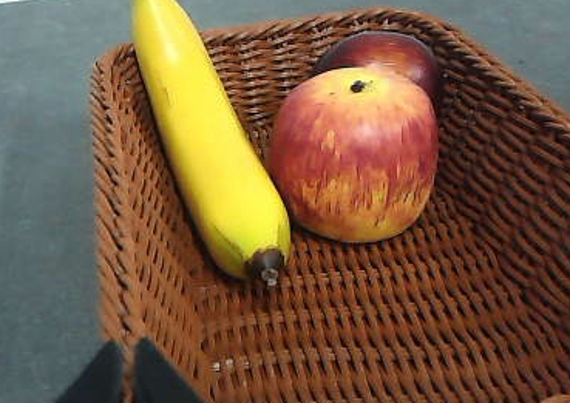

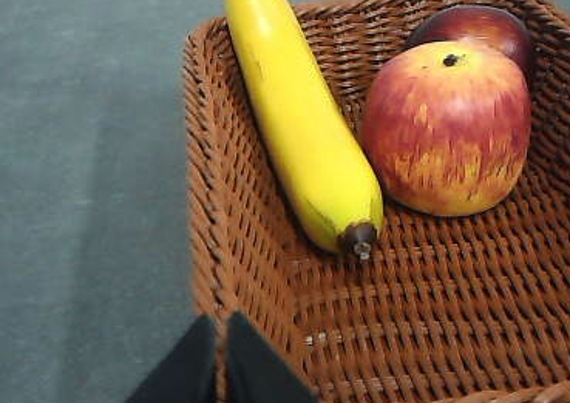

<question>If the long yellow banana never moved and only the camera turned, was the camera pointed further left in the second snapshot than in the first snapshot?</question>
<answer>yes</answer>
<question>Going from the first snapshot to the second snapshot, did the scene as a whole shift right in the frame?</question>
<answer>yes</answer>
